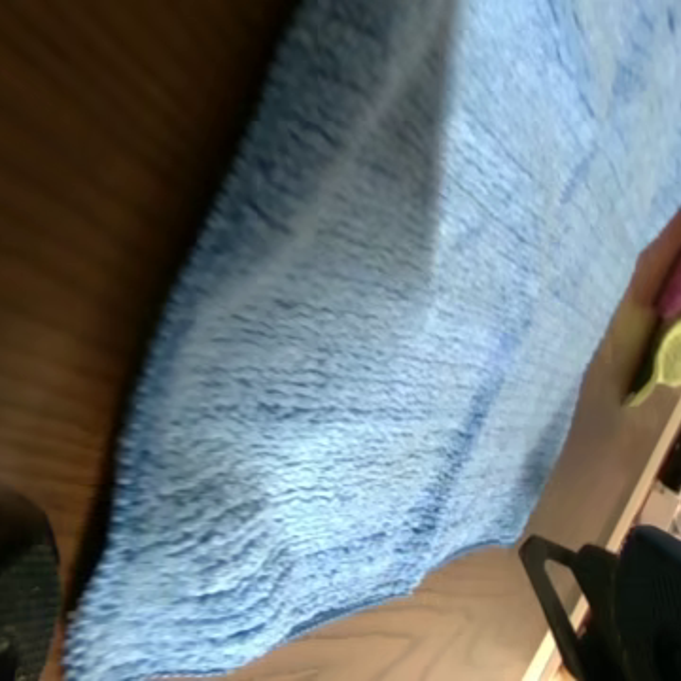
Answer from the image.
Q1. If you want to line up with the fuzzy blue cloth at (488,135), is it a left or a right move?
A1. Looks like right.

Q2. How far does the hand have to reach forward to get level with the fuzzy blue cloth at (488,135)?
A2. Close to 8.9 cm.

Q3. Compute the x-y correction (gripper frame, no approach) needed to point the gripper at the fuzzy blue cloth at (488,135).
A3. Move the gripper 4.2 cm right and 5.1 cm up.

